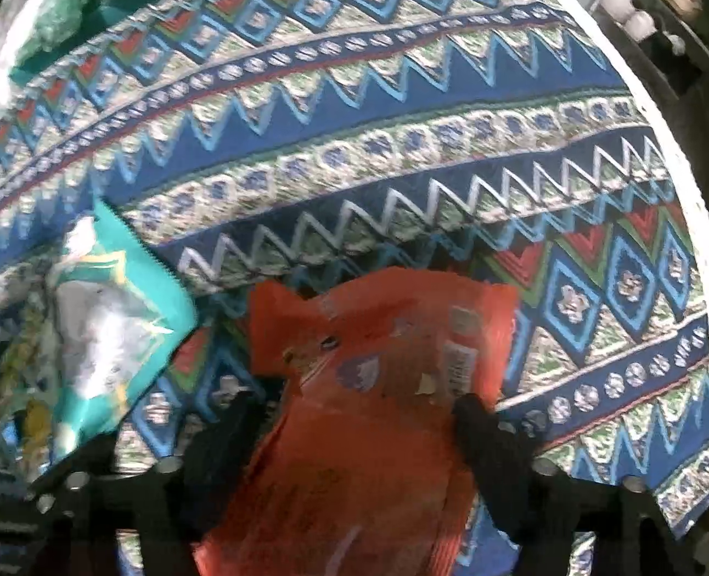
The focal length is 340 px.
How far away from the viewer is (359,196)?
13.5cm

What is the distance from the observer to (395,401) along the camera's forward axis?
0.10 m

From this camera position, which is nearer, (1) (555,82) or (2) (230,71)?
(1) (555,82)

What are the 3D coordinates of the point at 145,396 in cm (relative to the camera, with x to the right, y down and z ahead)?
(-8.9, 4.5, 11.9)

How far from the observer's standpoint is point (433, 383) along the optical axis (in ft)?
0.34

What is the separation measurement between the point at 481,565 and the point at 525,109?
0.20 metres

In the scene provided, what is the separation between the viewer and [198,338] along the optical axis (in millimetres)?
125

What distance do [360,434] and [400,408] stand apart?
0.01 metres

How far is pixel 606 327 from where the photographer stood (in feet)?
0.38

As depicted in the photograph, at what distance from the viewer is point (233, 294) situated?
5.10 inches

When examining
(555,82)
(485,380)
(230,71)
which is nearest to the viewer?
(485,380)

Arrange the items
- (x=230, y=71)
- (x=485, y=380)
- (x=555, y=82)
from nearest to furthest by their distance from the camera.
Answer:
(x=485, y=380) < (x=555, y=82) < (x=230, y=71)

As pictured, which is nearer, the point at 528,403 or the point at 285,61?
the point at 528,403

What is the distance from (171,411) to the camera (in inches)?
4.61

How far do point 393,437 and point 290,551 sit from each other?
0.05 m

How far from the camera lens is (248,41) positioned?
0.15m

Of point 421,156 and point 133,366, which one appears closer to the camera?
point 133,366

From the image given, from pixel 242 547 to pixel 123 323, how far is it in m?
0.10

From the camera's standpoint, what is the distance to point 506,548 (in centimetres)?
9.3

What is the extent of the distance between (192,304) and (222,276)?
0.056 feet

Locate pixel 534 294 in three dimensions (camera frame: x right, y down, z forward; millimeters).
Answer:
(72, 2, 123)

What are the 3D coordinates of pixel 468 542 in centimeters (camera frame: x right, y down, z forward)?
(4.4, 9.6, 9.7)

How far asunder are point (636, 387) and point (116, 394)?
0.753ft
